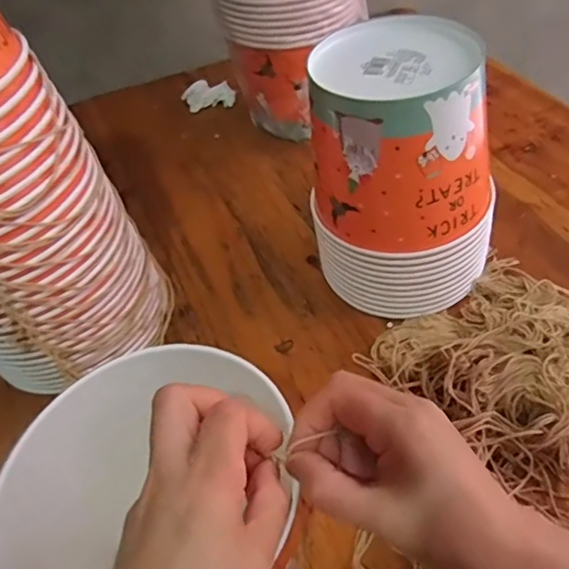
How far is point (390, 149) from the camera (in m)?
0.400
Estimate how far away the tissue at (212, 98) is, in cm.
78.9
